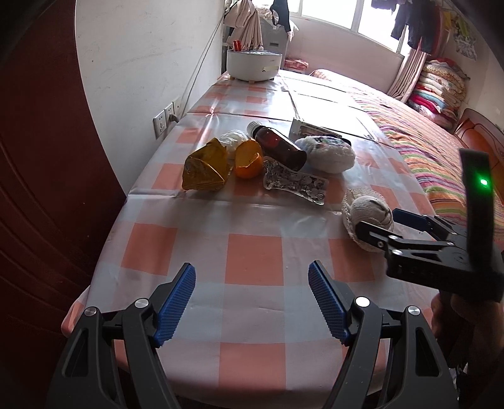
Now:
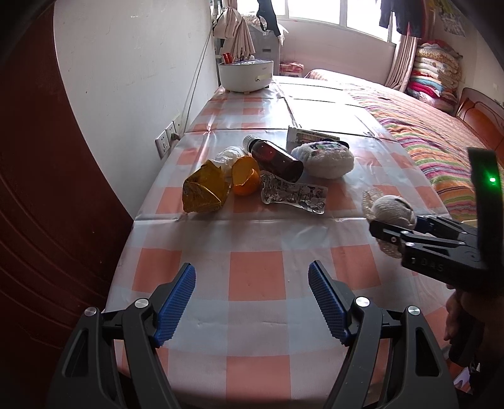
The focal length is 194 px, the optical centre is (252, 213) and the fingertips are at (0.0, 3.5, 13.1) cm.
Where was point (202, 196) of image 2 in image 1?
[205, 174]
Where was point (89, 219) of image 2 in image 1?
[81, 189]
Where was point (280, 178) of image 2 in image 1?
[284, 166]
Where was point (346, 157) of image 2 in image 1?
[349, 154]
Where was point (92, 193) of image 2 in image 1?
[88, 161]
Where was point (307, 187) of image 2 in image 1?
[309, 178]
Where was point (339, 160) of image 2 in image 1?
[342, 156]
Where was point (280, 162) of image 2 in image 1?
[284, 150]
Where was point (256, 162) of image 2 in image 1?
[260, 148]
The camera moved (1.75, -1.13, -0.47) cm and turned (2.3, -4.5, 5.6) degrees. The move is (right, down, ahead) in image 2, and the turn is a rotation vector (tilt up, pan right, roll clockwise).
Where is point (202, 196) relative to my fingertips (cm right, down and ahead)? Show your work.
Same point in image 1: (205, 174)
Lens distortion: too large to triangulate
Estimated depth ≈ 22.0 cm
Right of the camera = (x - centre x) * depth / focal length = (202 - 252) * 22.0 / 194 = -5.7 cm
Down from the camera = (y - centre y) * depth / focal length = (196 - 213) * 22.0 / 194 = -1.9 cm
From the fingertips = (right, down, depth) - fingertips = (-5.7, -1.9, 22.0) - (0.0, 3.5, 13.1) = (-5.7, -5.4, 8.9) cm
Between the fingers? no
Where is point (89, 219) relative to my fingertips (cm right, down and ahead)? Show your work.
Same point in image 1: (81, 189)
Lens distortion: too large to triangulate
Estimated depth ≈ 20.3 cm
Right of the camera ≈ -23.1 cm
Down from the camera ≈ 0.9 cm
From the fingertips = (right, down, depth) - fingertips = (-23.1, 0.9, 20.3) - (0.0, 3.5, 13.1) = (-23.1, -2.6, 7.2) cm
Between the fingers? no
